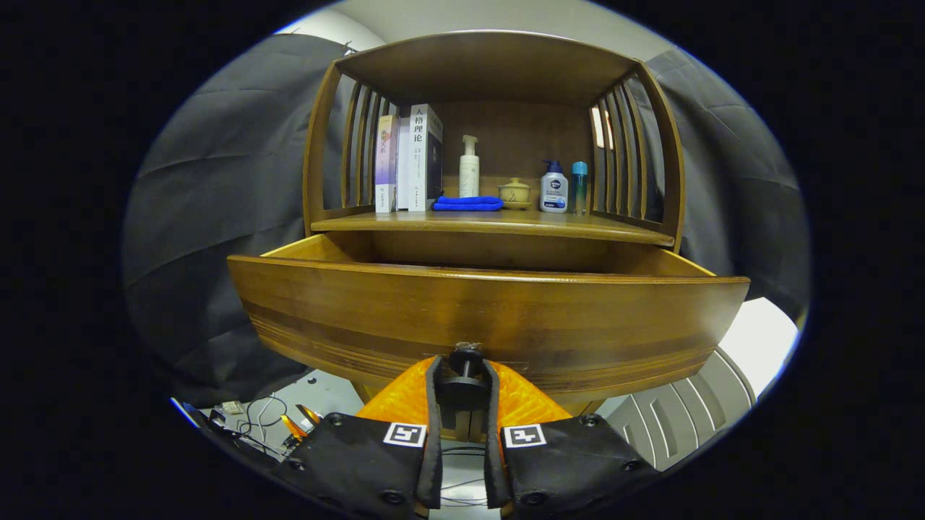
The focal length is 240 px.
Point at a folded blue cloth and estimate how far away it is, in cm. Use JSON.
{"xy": [467, 204], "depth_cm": 43.9}
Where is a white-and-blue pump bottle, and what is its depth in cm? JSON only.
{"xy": [555, 189], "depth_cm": 47.3}
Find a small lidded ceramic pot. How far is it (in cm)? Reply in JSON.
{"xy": [515, 191], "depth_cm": 48.3}
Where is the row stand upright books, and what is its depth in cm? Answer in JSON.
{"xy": [416, 159], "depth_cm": 40.5}
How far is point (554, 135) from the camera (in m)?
0.50
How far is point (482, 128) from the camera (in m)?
0.52
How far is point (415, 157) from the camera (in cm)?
40.5
